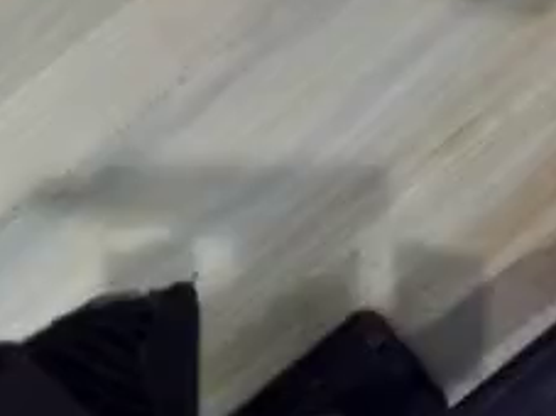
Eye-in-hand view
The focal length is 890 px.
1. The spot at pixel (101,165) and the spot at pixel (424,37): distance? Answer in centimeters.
Straight line: 17.8 cm.
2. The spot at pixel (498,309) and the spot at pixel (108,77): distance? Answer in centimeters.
Straight line: 23.4 cm.
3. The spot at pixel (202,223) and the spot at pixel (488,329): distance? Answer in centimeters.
Straight line: 15.9 cm.
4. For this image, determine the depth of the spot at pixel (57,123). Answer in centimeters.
Its depth is about 44.3 cm.
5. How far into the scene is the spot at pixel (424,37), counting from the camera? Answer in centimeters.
I'd estimate 46.9 cm.
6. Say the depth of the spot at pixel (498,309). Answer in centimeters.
Its depth is about 47.4 cm.
